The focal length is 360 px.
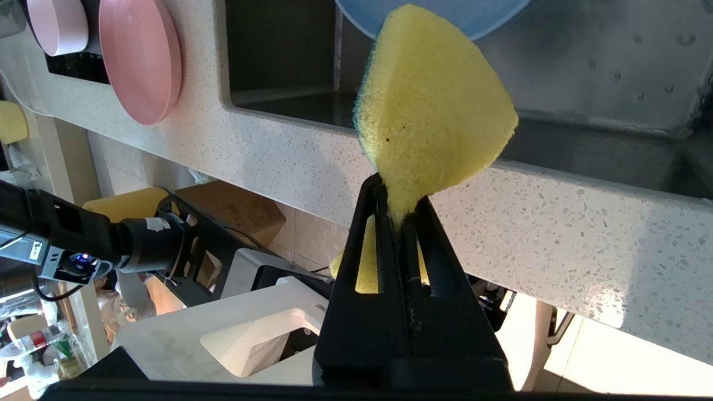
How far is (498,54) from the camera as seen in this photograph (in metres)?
0.445

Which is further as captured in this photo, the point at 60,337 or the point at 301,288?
the point at 60,337

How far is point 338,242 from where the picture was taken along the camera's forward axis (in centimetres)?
161.9

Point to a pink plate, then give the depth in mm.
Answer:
[142,56], 522 mm

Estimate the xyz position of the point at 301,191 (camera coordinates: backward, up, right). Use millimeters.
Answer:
(-412, 11, -65)

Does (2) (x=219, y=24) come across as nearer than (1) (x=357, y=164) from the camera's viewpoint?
No

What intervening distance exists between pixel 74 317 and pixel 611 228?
1.589 metres

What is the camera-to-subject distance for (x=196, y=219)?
23.78 inches

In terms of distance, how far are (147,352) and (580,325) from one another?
1.228 meters

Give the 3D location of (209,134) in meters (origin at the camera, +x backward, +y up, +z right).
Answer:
(-0.492, 0.092, -0.204)

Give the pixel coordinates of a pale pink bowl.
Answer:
[59, 25]

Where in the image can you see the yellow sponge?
(434, 105)

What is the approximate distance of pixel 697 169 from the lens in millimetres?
281

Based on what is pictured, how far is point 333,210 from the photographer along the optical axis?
390mm

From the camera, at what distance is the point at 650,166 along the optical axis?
0.933 feet

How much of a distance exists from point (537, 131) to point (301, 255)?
1520 millimetres

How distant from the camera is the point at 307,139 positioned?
386 millimetres

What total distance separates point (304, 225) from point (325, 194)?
53.45 inches

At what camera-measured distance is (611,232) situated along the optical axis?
0.243 metres
